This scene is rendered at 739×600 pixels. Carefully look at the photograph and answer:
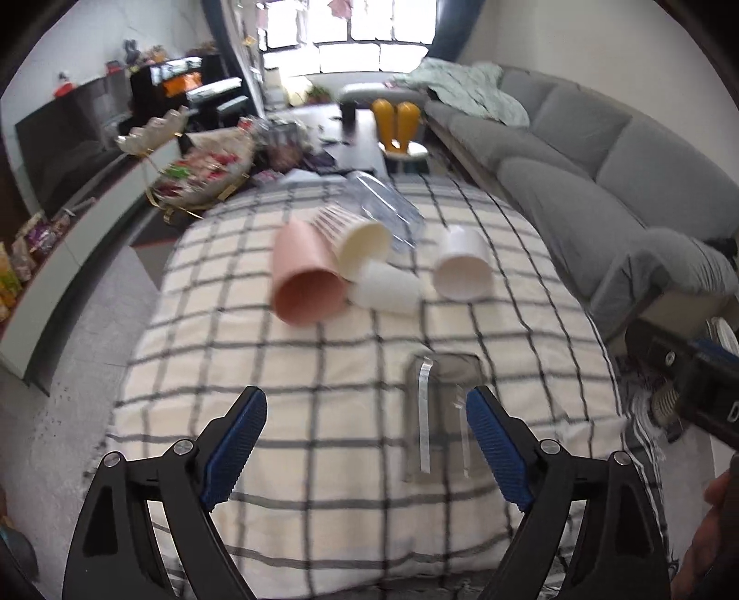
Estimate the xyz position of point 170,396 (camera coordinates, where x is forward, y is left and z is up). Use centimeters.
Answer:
(22.9, 19.9, -8.4)

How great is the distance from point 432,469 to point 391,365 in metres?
0.10

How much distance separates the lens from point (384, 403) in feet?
0.78

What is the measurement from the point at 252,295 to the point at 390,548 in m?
0.29

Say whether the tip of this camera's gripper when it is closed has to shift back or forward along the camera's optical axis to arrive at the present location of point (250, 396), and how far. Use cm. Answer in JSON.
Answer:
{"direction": "back", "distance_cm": 3.6}

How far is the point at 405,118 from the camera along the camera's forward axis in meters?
1.04

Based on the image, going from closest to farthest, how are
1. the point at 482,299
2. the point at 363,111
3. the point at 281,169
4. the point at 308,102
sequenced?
the point at 482,299, the point at 281,169, the point at 363,111, the point at 308,102

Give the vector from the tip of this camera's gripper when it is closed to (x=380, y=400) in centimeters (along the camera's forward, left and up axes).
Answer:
(10.8, -1.3, -4.1)

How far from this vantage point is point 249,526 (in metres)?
0.16

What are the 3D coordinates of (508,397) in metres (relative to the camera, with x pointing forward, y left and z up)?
(0.237, -0.134, -0.079)

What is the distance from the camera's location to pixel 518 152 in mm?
967

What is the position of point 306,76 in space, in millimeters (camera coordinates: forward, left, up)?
(3155, 915, 3643)

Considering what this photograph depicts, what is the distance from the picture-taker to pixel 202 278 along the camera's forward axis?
331mm

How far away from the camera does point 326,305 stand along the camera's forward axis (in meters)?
0.29

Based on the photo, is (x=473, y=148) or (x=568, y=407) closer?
(x=568, y=407)

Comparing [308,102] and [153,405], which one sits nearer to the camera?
[153,405]

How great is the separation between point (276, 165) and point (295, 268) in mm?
640

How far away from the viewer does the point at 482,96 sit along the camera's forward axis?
1417 mm

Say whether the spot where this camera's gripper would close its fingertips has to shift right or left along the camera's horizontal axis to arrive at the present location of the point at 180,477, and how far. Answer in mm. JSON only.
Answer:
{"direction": "left", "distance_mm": 48}

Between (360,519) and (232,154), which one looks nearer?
(360,519)

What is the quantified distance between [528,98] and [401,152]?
4.146 feet

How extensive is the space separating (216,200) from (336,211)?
15.95 inches

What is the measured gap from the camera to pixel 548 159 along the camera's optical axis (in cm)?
97.9

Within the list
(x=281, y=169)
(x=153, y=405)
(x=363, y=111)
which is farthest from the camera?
(x=363, y=111)

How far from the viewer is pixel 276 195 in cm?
46.1

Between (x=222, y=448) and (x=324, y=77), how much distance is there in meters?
4.87

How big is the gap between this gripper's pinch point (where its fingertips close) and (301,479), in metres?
0.13
